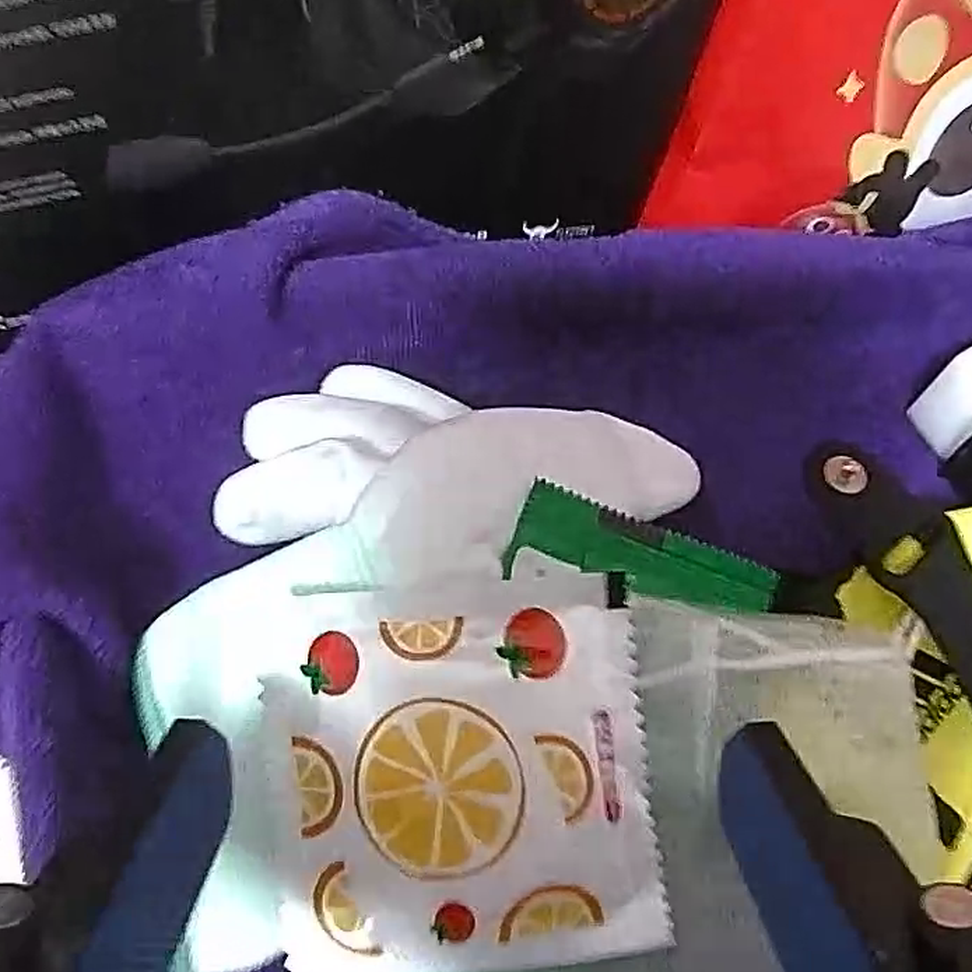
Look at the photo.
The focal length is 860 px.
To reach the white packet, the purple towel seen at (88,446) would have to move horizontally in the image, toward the right.
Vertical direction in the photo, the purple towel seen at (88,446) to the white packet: down.
